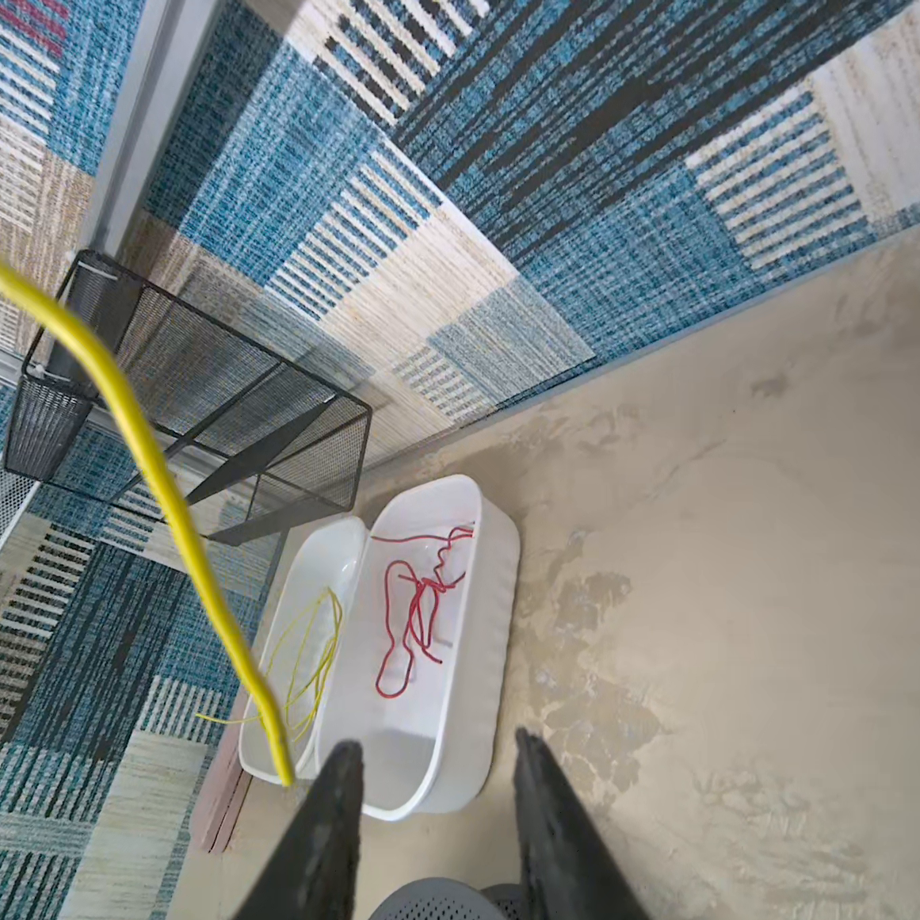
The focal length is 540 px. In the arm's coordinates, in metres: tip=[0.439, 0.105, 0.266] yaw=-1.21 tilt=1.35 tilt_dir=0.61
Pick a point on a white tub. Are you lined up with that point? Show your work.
White tub: at (460, 695)
Going straight down, the gripper lands at: (882, 911)
Error right in the picture ≈ -0.180 m
Error up in the picture ≈ 0.123 m
Picture right, in the arm's axes = (cos(yaw), sin(yaw)) = (cos(-1.21), sin(-1.21)) = (0.353, -0.936)
Picture up, in the arm's axes = (-sin(yaw), cos(yaw)) = (0.936, 0.353)
Move = error right * picture right + error up * picture up = -0.180 * (0.353, -0.936) + 0.123 * (0.936, 0.353) = (0.052, 0.212) m
Goal = tip + move = (0.439, 0.105) + (0.052, 0.212) = (0.491, 0.317) m
Distance to move = sqrt(0.052^2 + 0.212^2) = 0.218 m
Lined up (within 0.02 m)? 0.218 >= 0.02, so no
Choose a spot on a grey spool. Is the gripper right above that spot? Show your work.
Grey spool: at (433, 916)
Going straight down, the gripper lands at: (882, 911)
Error right in the picture ≈ -0.199 m
Error up in the picture ≈ 0.012 m
Picture right, in the arm's axes = (cos(yaw), sin(yaw)) = (cos(-1.21), sin(-1.21)) = (0.353, -0.936)
Picture up, in the arm's axes = (-sin(yaw), cos(yaw)) = (0.936, 0.353)
Move = error right * picture right + error up * picture up = -0.199 * (0.353, -0.936) + 0.012 * (0.936, 0.353) = (-0.059, 0.191) m
Goal = tip + move = (0.439, 0.105) + (-0.059, 0.191) = (0.380, 0.296) m
Distance to move = sqrt((-0.059)^2 + 0.191^2) = 0.200 m
Lined up (within 0.02 m)? 0.200 >= 0.02, so no
